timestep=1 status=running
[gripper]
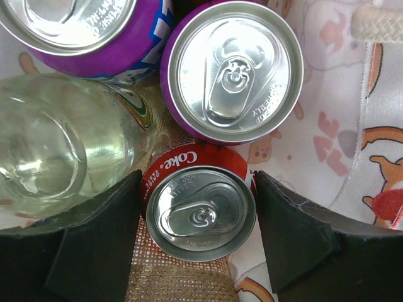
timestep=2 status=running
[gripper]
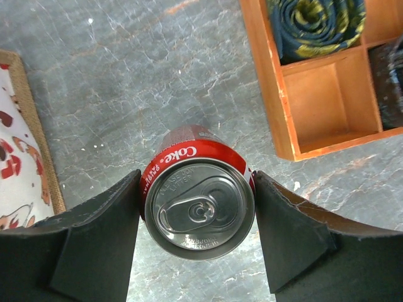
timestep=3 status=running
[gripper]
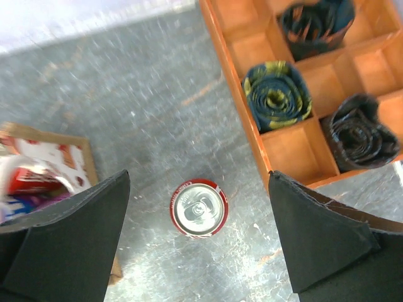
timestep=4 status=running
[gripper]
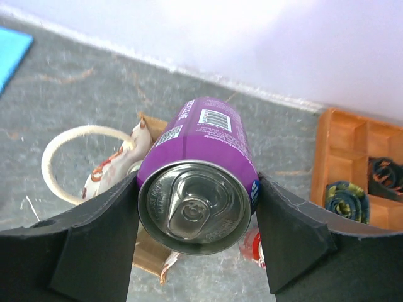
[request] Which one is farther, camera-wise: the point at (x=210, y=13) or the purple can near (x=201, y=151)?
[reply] Of the point at (x=210, y=13) and the purple can near (x=201, y=151), the one sitting further away is the point at (x=210, y=13).
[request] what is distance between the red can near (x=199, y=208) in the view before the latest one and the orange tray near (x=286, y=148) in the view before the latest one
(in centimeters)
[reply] As the crow flies, the red can near (x=199, y=208) in the view before the latest one to the orange tray near (x=286, y=148) in the view before the latest one is 19.0 centimeters.
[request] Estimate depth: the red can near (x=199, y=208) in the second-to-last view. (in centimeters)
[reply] The distance between the lens and the red can near (x=199, y=208) in the second-to-last view is 25.7 centimeters.
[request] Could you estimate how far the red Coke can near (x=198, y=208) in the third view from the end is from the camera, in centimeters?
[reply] The z-distance from the camera to the red Coke can near (x=198, y=208) in the third view from the end is 12.0 centimeters.
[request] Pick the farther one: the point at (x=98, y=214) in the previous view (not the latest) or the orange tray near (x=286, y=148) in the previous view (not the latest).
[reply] Checking the point at (x=98, y=214) in the previous view (not the latest) against the orange tray near (x=286, y=148) in the previous view (not the latest), the farther from the camera turns out to be the orange tray near (x=286, y=148) in the previous view (not the latest).
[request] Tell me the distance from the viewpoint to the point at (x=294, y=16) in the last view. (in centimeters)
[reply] The range from the camera to the point at (x=294, y=16) in the last view is 40.0 centimeters.
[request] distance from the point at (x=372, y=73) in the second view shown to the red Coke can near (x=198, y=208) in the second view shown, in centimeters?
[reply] In the real scene, the point at (x=372, y=73) in the second view shown and the red Coke can near (x=198, y=208) in the second view shown are separated by 21.8 centimeters, point to point.
